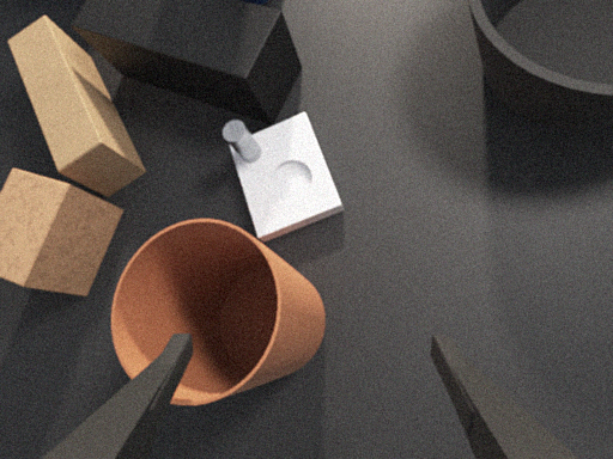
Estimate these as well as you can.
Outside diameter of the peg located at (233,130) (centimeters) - 1.4 cm
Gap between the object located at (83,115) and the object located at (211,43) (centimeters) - 1.6 cm
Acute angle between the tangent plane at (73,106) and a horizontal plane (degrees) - 0°
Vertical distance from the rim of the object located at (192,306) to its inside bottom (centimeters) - 9.1 cm
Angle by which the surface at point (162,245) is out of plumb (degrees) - 1°
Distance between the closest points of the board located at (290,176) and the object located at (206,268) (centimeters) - 1.7 cm
